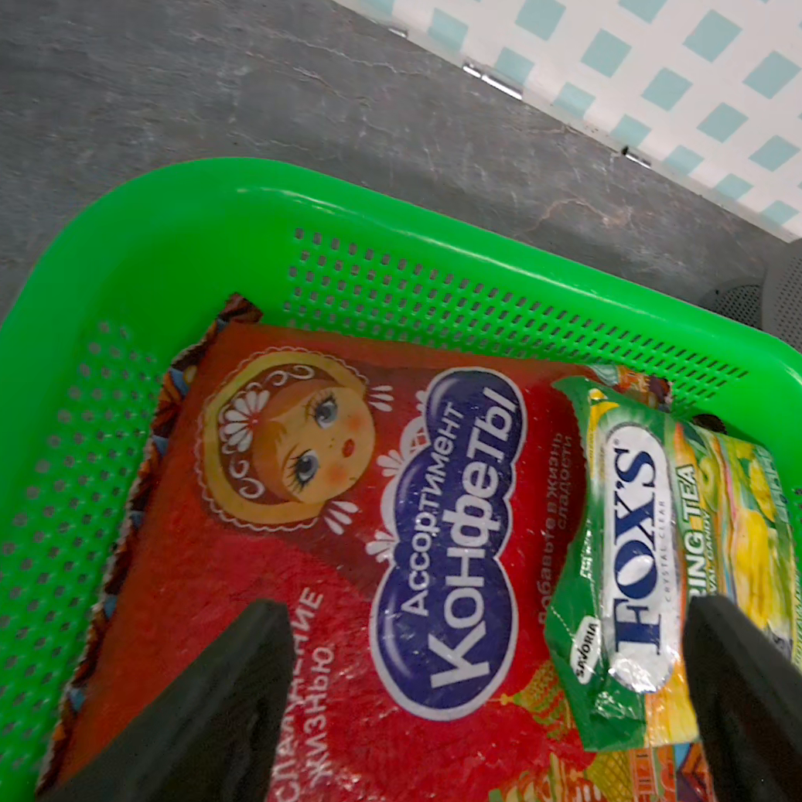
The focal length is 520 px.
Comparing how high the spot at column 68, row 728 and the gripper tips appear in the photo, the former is lower.
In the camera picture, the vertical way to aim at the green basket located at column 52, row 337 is up.
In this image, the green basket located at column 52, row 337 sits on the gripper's left.
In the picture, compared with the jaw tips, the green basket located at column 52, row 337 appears higher.
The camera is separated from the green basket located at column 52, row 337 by 16 cm.
